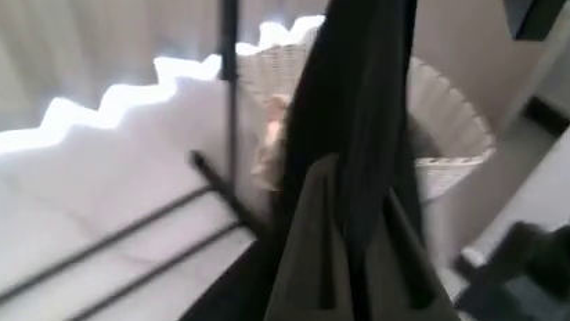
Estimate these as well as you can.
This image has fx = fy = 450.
Q: Measured from the camera, is the point at (484, 303) farther than the point at (98, 197)? Return JSON.
A: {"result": false}
Q: What is the direct line distance between the point at (529, 313) and the point at (76, 103) in centimeters? No need to be exact. Return JSON.
A: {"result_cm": 130}
Q: Determine whether the point at (295, 67) is positioned farther from the camera than the point at (529, 313). Return JSON.
A: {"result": true}
Q: Which one is deeper in the image, the point at (76, 103) or the point at (139, 314)? Return JSON.
A: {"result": "point at (76, 103)"}
Q: Please tell me the depth of the point at (267, 111) as seen from the camera. Give it in centimeters. No need to be exact. Return JSON.
A: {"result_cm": 73}
